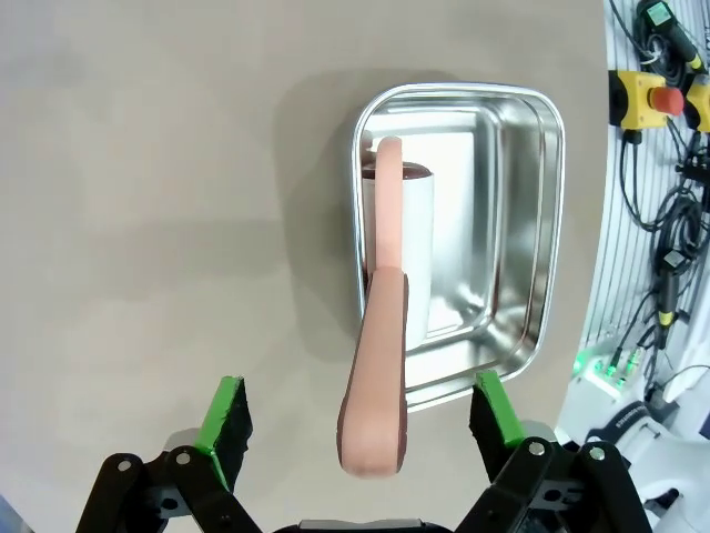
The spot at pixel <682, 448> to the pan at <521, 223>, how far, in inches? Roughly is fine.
20 in
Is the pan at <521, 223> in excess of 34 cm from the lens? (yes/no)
No.
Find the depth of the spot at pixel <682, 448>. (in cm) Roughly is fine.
41 cm or so.
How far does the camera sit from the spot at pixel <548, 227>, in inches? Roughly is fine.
Approximately 9 in.
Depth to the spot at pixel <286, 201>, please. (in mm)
About 224 mm.
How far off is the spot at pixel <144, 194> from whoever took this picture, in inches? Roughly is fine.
Close to 8 in.
